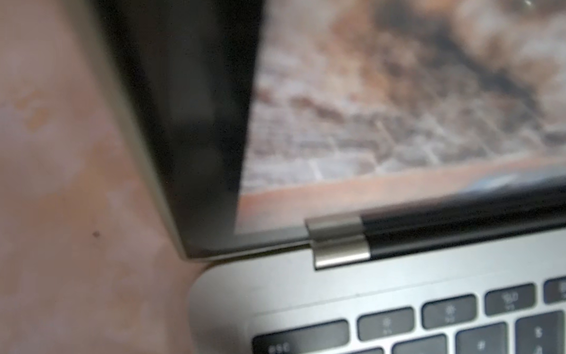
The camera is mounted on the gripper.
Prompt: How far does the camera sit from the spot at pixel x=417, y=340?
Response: 9.3 cm

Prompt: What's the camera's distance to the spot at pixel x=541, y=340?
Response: 10.2 cm

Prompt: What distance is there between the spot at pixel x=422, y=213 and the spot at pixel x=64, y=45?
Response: 9.1 cm

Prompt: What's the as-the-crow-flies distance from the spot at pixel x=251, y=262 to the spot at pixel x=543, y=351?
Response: 8.6 cm

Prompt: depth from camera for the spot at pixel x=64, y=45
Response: 7.8 cm

